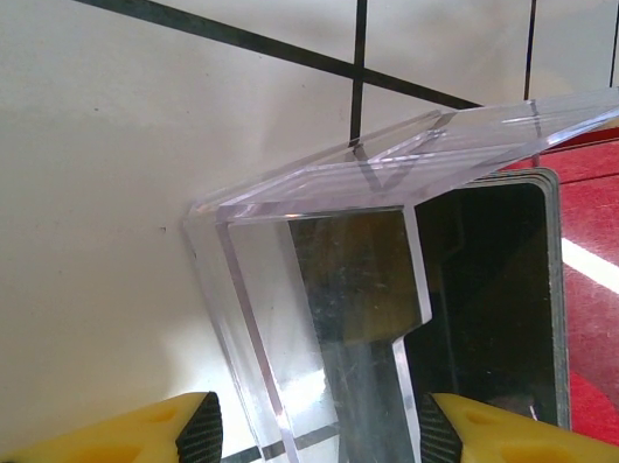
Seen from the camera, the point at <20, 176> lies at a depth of 7.9 centimeters.
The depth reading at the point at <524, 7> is 18.5 centimeters.
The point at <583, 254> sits 10.4 centimeters from the camera.
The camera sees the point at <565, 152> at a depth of 10.0 centimeters.
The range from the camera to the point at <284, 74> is 11.3 centimeters.
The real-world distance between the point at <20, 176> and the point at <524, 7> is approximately 19.0 centimeters.
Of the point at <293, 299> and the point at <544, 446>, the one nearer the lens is the point at <544, 446>.
